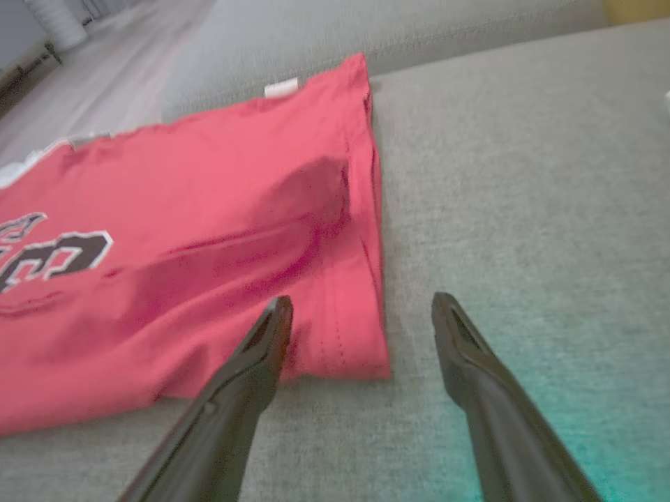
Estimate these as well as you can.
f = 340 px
the spot at pixel (262, 316) depth (from camera):
0.10m.
far object the spot at pixel (396, 365) vs the spot at pixel (433, 180):
The spot at pixel (433, 180).
the spot at pixel (412, 415) depth from viewpoint:
0.09m.
